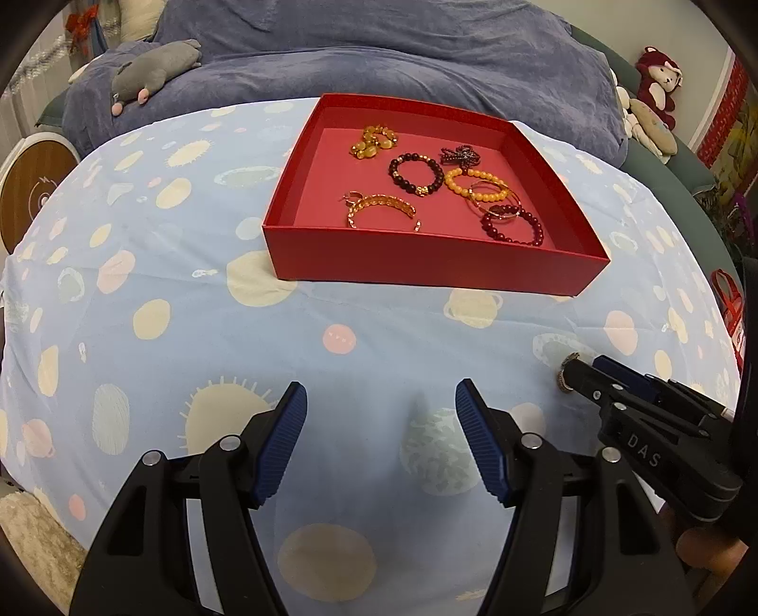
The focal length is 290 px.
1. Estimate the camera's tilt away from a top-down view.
31 degrees
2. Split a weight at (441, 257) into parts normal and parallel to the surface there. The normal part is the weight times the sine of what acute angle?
2 degrees
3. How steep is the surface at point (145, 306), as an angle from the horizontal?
0 degrees
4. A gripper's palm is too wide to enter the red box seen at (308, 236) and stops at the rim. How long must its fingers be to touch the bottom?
4.8 cm
